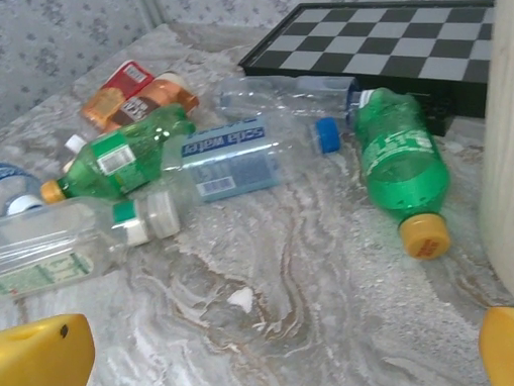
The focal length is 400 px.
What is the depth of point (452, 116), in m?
0.385
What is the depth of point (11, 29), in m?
0.623
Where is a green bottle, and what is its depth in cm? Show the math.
Location: (405, 170)
Edges: (367, 183), (443, 163)
Span in pixels = √((443 − 367)² + (183 − 163)²) = 79 px
Actual span ≈ 5.7 cm
Depth = focal length × actual span / span in pixels = 400 × 5.7 / 79 = 28.9 cm
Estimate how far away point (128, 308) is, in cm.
31.1
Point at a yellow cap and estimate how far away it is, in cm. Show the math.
Location: (423, 231)
Edges: (404, 243), (446, 229)
Span in pixels = √((446 − 404)² + (243 − 229)²) = 44 px
Actual span ≈ 2.9 cm
Depth = focal length × actual span / span in pixels = 400 × 2.9 / 44 = 26.4 cm
